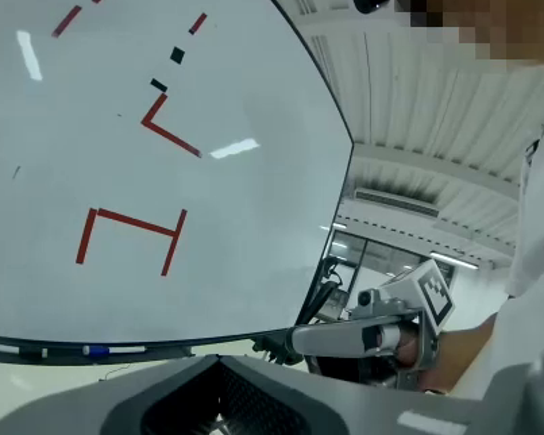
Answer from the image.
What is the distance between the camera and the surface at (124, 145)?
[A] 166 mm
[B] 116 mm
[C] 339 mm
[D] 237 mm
D
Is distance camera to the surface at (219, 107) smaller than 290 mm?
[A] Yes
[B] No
B
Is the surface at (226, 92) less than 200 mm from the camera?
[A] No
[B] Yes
A
